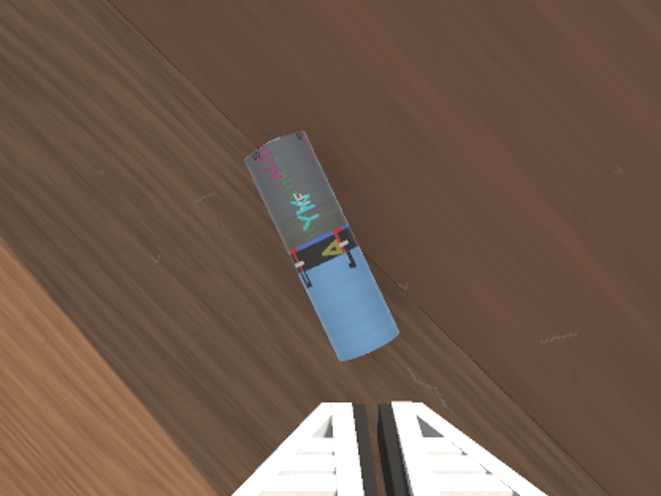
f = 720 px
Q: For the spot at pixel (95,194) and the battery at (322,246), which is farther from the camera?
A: the spot at pixel (95,194)
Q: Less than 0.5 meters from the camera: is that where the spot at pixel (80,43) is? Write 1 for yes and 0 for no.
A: 1
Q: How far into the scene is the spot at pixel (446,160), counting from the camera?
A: 0.229 meters
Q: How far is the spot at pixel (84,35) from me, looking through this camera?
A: 0.244 meters
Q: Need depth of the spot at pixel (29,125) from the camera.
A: 0.251 meters
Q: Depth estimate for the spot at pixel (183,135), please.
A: 0.241 meters
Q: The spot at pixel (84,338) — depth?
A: 0.256 meters
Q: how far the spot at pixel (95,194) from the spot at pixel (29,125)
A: 0.034 meters
